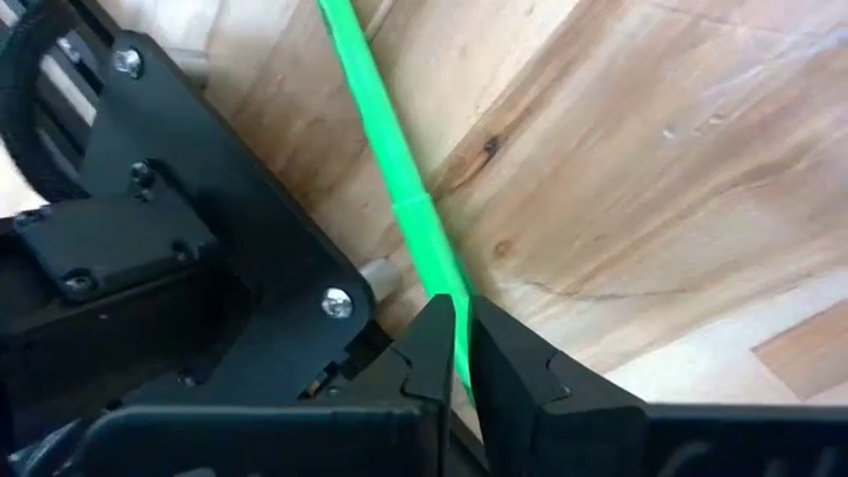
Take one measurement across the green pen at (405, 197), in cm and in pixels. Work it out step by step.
True size ≈ 1.1 cm
Opposite edges: (390, 204), (426, 190)
Apparent size = √((426 - 390)² + (204 - 190)²) = 39 px
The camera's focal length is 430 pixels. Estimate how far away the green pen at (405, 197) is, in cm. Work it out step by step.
Depth = focal length × true size / apparent size = 430 × 1.1 / 39 = 12.1 cm
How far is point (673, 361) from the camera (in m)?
0.112
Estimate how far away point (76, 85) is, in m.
0.169
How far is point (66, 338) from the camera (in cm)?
9.6
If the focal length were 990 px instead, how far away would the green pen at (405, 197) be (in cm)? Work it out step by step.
Depth = focal length × true size / apparent size = 990 × 1.1 / 39 = 27.9 cm
